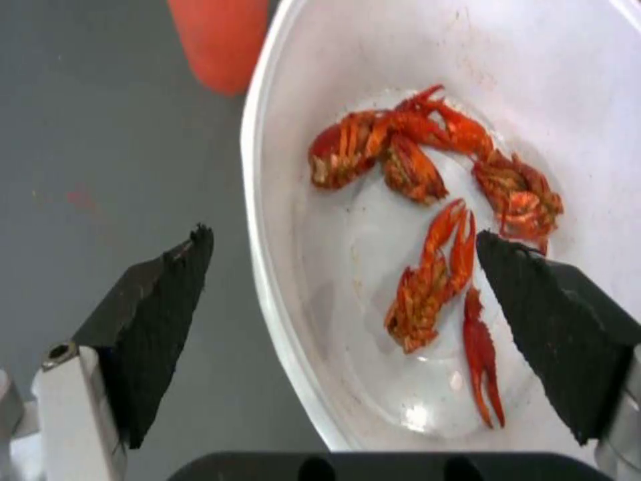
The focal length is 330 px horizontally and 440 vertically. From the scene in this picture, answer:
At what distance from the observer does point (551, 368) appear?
89 mm

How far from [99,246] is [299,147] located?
12.9 centimetres

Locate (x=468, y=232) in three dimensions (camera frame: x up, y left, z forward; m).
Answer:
(0.004, -0.101, 0.222)

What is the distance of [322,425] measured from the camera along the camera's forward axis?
4.07 inches

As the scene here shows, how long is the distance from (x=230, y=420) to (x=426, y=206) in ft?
0.533

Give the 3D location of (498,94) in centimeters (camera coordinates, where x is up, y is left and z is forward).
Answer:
(7.8, -12.6, 23.0)

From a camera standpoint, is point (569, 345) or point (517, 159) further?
point (517, 159)

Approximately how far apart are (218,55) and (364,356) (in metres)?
0.164

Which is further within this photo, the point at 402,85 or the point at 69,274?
the point at 402,85

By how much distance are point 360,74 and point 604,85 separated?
14.7 centimetres

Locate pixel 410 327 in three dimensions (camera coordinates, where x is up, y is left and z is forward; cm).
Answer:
(-3.7, -5.1, 18.4)

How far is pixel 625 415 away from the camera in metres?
0.072

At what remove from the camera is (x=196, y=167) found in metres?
0.213

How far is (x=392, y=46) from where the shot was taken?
211 millimetres

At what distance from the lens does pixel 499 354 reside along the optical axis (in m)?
0.214

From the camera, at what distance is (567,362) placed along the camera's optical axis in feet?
0.275

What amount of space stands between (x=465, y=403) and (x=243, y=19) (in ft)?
0.719

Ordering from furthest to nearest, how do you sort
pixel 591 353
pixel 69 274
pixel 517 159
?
pixel 517 159, pixel 69 274, pixel 591 353

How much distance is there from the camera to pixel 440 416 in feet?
0.655

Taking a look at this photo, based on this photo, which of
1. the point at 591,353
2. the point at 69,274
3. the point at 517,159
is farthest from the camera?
the point at 517,159

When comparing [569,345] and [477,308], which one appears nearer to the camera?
[569,345]

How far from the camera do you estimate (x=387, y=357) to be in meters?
0.203
